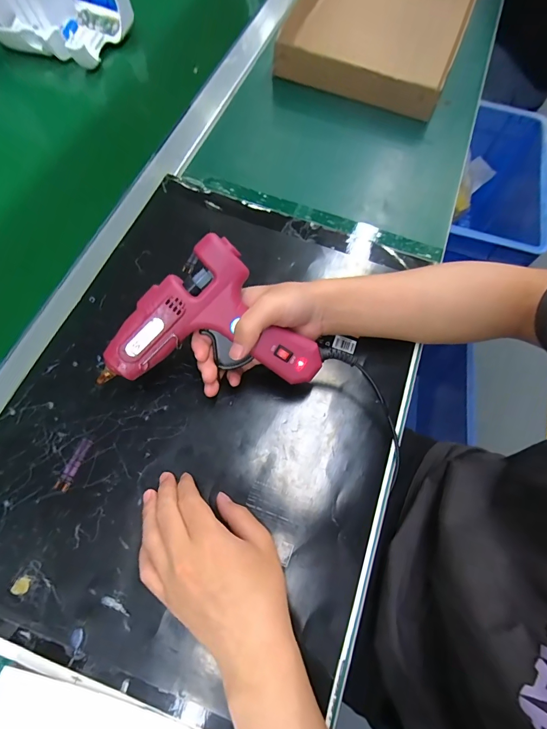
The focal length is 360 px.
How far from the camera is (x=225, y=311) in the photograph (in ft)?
0.994

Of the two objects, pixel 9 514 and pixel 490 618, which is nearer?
pixel 490 618

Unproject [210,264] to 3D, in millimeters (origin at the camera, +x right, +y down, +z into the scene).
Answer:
(-49, -78, 287)

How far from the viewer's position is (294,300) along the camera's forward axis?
305 millimetres

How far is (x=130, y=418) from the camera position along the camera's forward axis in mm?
341

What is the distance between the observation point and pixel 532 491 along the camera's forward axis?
0.307m

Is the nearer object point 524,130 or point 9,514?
point 9,514

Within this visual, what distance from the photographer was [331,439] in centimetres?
33.9

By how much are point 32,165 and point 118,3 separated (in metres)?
0.560

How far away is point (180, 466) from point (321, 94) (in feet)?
1.850

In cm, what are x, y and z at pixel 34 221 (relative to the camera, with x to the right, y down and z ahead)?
(-65.8, -39.0, 100.9)

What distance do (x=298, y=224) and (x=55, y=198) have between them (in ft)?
2.888

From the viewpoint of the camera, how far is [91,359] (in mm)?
362

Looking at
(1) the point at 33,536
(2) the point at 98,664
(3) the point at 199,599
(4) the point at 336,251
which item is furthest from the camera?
(4) the point at 336,251

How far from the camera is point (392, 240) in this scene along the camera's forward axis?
1.472ft

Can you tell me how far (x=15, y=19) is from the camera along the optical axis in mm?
561

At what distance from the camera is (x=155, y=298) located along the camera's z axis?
11.59 inches

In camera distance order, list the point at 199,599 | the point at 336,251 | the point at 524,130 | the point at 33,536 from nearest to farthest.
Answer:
the point at 199,599 → the point at 33,536 → the point at 336,251 → the point at 524,130

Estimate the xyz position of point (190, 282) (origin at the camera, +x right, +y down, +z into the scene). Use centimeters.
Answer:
(-7.0, -6.8, 30.3)

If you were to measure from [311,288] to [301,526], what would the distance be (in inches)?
8.30

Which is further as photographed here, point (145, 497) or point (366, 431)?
point (366, 431)

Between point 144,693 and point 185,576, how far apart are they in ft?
0.353

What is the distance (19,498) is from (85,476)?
5.6 cm
